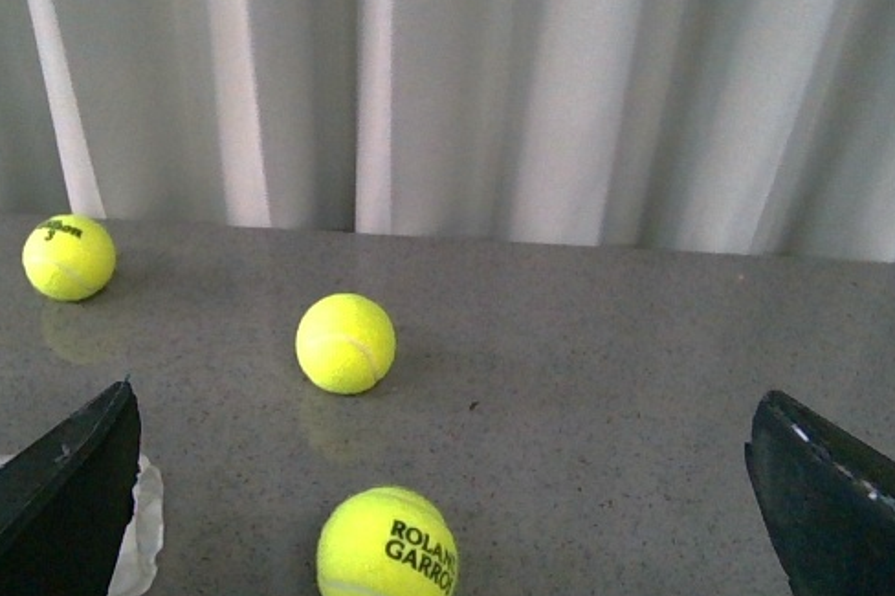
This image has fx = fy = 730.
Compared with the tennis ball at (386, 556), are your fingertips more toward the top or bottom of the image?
Top.
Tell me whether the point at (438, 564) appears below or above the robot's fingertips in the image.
Below.
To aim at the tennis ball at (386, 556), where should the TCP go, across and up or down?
Left: 0.3cm, down: 21.3cm.
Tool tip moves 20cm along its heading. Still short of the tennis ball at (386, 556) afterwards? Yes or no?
No.
